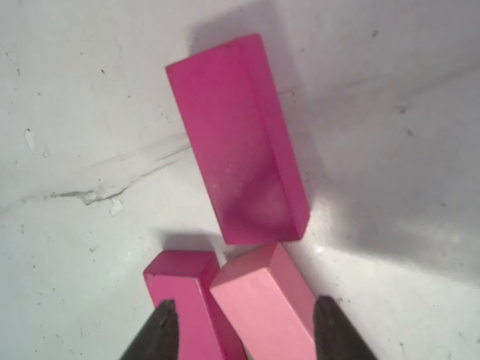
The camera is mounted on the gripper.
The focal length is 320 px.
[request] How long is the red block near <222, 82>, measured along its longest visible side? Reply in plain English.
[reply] The maximum extent of the red block near <222, 82> is roughly 5.9 cm.
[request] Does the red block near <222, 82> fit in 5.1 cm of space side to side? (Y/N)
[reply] Y
